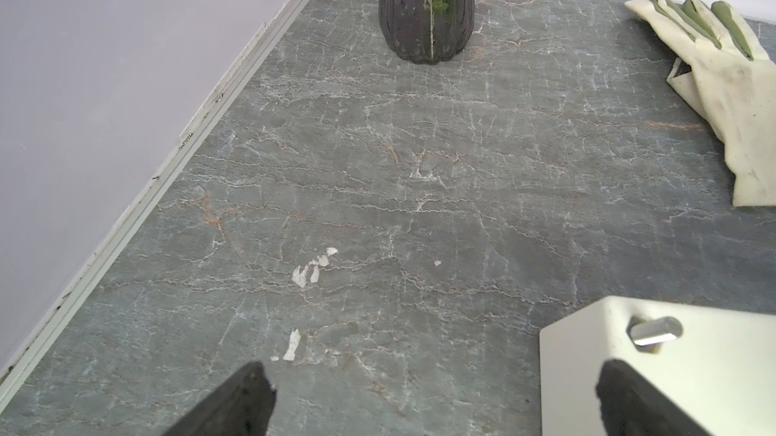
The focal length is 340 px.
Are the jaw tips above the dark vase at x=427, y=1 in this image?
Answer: No.
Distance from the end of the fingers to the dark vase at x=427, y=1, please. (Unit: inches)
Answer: Approximately 12.7 inches.
